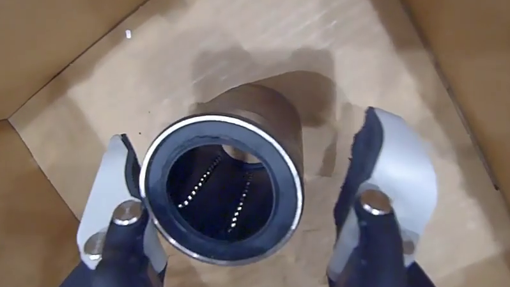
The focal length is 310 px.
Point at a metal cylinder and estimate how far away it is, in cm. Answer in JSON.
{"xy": [192, 178], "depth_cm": 11.0}
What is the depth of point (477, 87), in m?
0.111
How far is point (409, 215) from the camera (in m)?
0.082
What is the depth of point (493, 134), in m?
0.119
